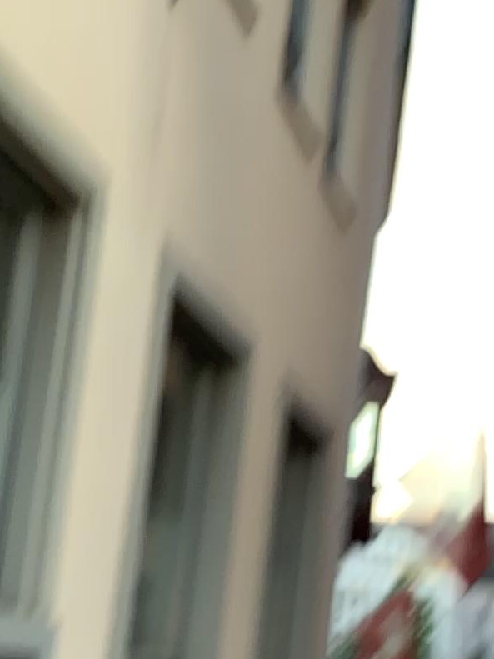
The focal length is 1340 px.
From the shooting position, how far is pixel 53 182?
14.4 feet

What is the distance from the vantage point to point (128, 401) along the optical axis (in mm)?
4801

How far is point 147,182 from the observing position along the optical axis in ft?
16.3

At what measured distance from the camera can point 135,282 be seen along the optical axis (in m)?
4.83

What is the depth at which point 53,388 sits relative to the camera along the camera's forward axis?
4.38 m
